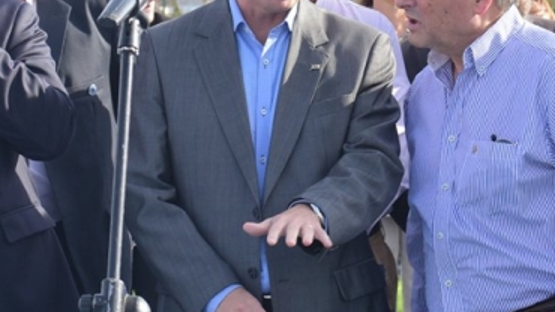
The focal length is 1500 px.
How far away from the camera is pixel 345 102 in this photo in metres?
4.31

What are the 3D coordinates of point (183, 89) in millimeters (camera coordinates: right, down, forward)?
(-268, -192, 4343)

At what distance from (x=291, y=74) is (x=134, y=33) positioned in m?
0.57

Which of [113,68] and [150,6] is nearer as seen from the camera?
[150,6]

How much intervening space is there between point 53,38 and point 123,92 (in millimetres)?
1621

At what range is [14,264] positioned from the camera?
4.49 m

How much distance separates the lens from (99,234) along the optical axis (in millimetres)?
5283

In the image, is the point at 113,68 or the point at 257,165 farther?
the point at 113,68

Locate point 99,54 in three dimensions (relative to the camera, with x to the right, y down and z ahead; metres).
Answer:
(-0.64, -0.37, 5.48)

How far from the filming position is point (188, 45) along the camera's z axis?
4382 mm

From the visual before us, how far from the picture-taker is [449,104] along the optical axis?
4.26 m

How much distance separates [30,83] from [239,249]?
30.3 inches

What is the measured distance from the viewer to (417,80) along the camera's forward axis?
4.48 meters

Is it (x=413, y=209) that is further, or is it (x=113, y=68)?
(x=113, y=68)

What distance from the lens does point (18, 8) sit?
4679 mm

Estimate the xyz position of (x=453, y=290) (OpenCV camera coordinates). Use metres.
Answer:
(0.49, 0.37, 4.13)

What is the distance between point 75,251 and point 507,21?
1.80 meters

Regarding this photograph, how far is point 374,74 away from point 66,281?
1.14 m

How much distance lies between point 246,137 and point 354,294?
0.55m

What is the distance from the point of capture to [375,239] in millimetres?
6732

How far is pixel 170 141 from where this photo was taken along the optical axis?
4.37 meters
